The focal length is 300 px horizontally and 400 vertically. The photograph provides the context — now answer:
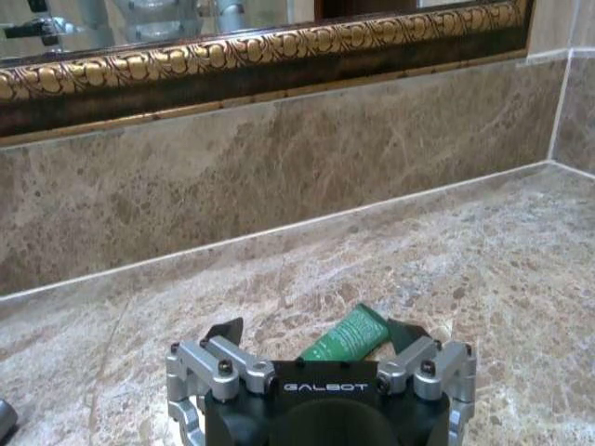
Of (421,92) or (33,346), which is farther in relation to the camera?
(421,92)

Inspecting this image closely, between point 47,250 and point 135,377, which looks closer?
point 135,377

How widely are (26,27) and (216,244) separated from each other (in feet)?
2.578

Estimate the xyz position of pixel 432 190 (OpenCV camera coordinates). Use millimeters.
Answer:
(189, -41, 428)

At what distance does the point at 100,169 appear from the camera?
1.085 feet

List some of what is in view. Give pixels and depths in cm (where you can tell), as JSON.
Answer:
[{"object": "gold-framed mirror", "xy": [279, 51]}, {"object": "white-and-green tube", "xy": [349, 335], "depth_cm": 23.1}]

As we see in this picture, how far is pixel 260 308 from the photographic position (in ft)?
0.951

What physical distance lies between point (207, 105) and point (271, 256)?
0.147m

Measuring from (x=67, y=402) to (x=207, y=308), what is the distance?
118 mm

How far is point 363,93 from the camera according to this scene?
0.373 meters

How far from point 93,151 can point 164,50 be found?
11.3 centimetres

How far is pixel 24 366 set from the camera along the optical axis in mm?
264

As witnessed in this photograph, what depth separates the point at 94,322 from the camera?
0.299 m

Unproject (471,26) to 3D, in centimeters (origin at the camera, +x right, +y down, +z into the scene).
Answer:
(21.3, -18.7, 37.1)

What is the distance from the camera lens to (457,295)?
274mm

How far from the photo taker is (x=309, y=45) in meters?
0.334

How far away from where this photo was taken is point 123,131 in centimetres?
32.6

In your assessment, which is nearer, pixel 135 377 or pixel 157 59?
pixel 135 377
